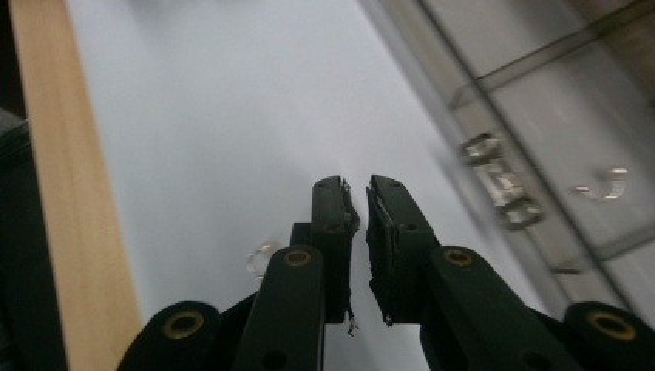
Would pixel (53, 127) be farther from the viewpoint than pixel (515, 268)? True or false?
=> true
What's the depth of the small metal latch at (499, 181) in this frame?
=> approx. 11.5 cm
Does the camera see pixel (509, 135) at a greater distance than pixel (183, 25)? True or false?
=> false
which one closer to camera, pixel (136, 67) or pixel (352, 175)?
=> pixel (352, 175)
